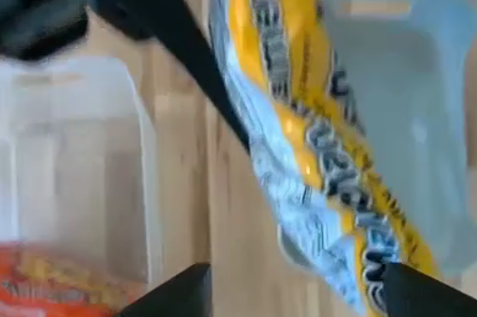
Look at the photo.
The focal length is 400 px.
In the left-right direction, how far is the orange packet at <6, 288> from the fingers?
Left 6.2 in
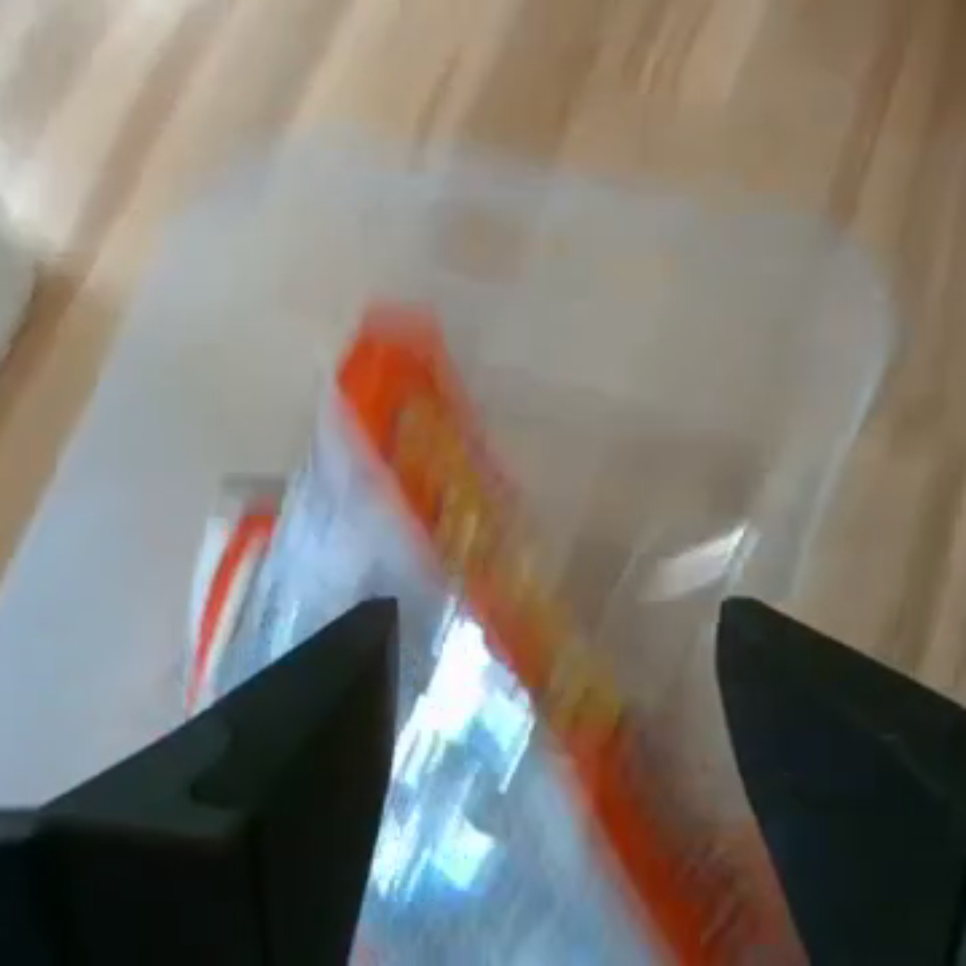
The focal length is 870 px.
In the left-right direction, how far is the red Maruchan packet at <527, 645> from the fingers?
Left 0.2 in
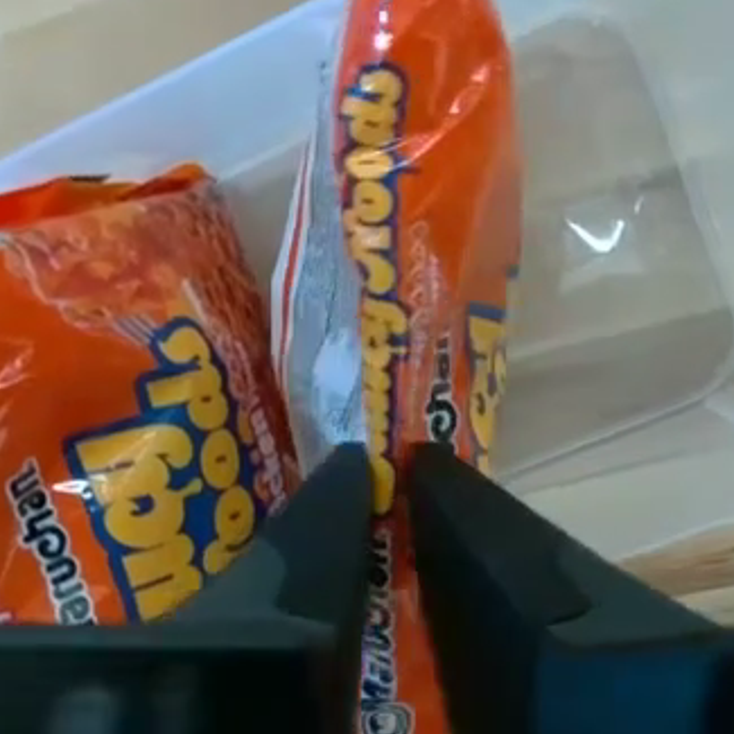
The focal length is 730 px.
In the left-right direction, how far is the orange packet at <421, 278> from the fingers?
Right 0.1 in
